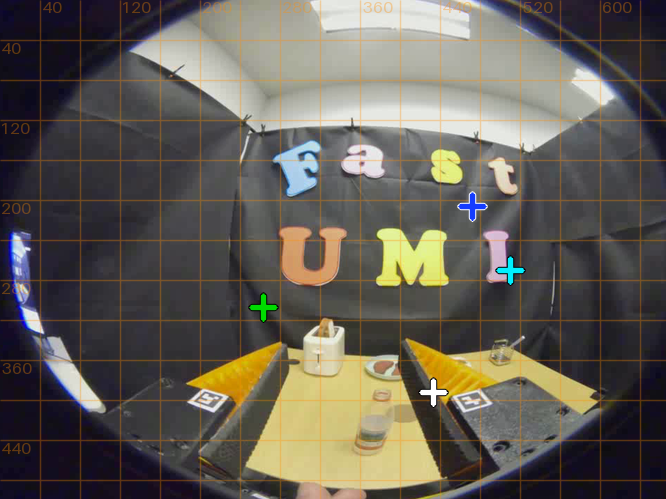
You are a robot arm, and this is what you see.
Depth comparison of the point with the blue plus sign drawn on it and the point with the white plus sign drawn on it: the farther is the point with the blue plus sign drawn on it.
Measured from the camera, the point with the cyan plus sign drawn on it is 94.1 centimeters away.
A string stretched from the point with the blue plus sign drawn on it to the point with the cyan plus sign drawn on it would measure 44.7 centimeters.
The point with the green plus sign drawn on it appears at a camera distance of 103.3 centimeters.
